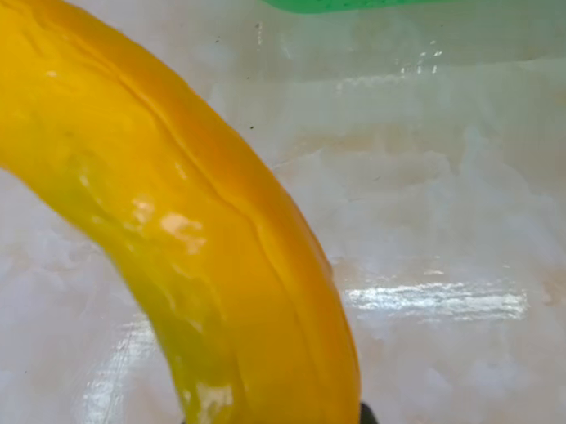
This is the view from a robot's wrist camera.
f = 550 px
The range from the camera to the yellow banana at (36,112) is 6.9 cm.
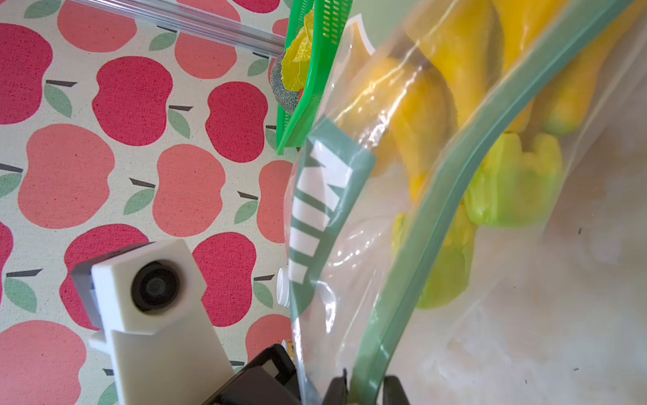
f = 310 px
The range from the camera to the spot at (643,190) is 11.8 cm.
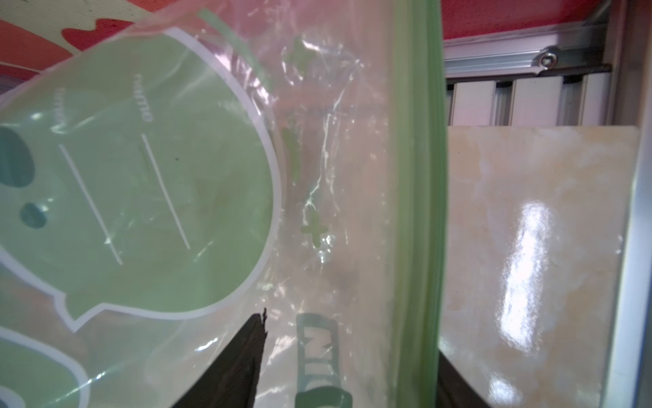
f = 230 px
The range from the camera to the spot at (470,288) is 12.1 cm.
